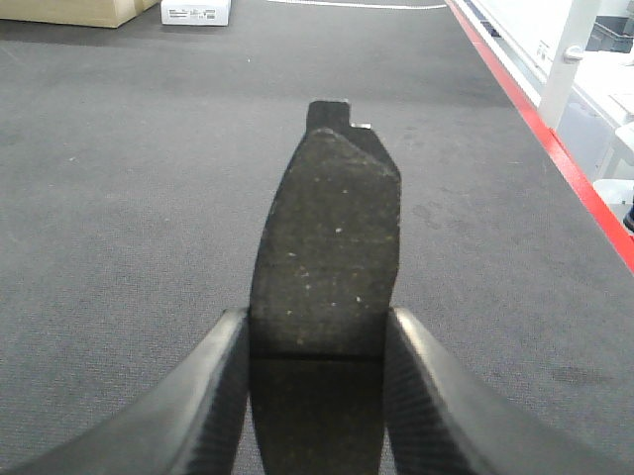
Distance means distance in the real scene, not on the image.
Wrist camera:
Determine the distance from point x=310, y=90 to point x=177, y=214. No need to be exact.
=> 381 millimeters
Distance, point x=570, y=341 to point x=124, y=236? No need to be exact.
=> 409 millimeters
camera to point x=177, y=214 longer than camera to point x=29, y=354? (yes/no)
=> Yes
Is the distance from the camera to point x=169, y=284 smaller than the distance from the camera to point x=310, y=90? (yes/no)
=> Yes
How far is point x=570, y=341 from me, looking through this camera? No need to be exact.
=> 400 millimeters
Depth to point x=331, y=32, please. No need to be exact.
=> 1073 millimeters
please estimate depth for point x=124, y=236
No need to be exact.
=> 481 millimeters
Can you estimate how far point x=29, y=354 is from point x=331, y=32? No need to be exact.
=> 907 millimeters
